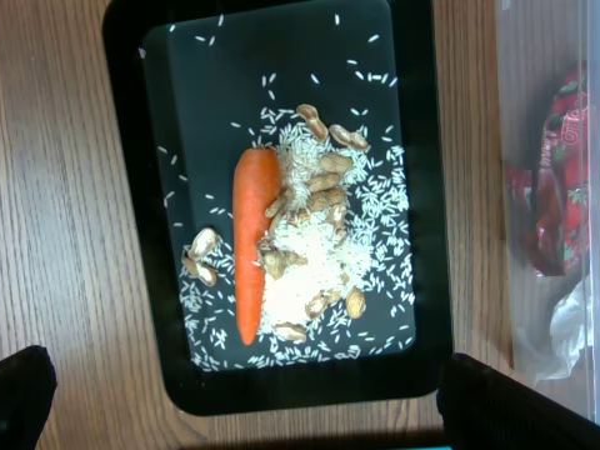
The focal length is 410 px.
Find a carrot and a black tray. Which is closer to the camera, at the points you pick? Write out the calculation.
Carrot: pixel (259, 179), depth ~ 25.5 cm
Black tray: pixel (398, 375), depth ~ 29.5 cm
Comparison: 25.5 < 29.5
Answer: carrot
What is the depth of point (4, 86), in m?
0.282
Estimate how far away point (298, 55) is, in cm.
26.6
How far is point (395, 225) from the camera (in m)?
0.281
